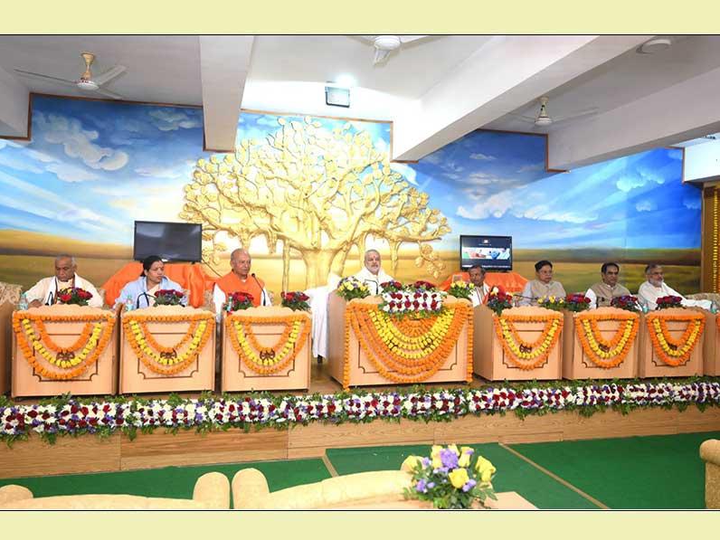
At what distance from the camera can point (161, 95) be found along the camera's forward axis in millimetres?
7799

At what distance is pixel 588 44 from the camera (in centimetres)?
437

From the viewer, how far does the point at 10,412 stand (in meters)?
4.33

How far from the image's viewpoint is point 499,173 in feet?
32.0

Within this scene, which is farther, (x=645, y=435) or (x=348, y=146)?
(x=348, y=146)

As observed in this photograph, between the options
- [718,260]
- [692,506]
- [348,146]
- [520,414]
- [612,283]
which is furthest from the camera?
[718,260]

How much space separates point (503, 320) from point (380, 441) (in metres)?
1.67

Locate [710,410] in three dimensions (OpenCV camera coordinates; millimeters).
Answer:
(3758, 1503, 6022)

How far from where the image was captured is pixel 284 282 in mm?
8757

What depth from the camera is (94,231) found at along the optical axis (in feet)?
26.6

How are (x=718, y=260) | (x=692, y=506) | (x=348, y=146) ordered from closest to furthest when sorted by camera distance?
(x=692, y=506) → (x=348, y=146) → (x=718, y=260)

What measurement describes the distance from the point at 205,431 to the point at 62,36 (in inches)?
169

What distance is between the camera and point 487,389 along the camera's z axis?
5395mm

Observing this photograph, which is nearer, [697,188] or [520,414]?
[520,414]

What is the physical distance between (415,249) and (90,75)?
5.28 metres

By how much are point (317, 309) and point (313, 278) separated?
2.34 m

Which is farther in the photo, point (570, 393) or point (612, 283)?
point (612, 283)

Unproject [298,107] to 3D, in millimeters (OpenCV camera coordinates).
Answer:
(-919, -2451, 8452)

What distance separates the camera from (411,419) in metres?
5.20

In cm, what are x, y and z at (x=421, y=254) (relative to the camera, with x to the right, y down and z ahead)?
(103, -26, 932)

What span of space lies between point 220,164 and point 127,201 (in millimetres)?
1436

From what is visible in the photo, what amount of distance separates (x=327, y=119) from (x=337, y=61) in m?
2.45

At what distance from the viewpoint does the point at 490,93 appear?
5.77 m
